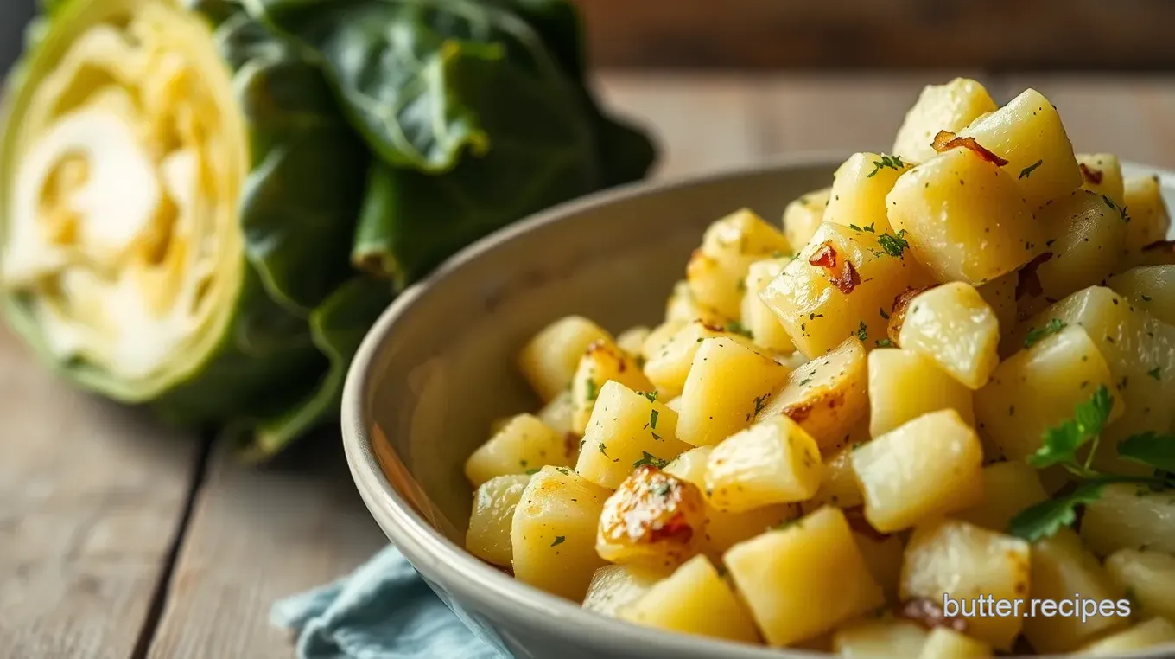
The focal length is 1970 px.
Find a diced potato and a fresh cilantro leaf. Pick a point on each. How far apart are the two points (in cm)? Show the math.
Diced potato: pixel (829, 283), depth ≈ 31.6 cm
Fresh cilantro leaf: pixel (1053, 513), depth ≈ 29.1 cm
Gap across the image ≈ 4.6 cm
Depth gap = 31.6 − 29.1 = 2.5 cm
Distance = √(gap across the image² + depth gap²) = √(4.6² + 2.5²) = 5.2 cm
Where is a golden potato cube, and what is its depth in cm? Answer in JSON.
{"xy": [803, 577], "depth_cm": 28.0}
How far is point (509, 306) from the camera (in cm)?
40.8
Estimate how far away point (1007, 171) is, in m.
0.320
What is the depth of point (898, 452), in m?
0.290
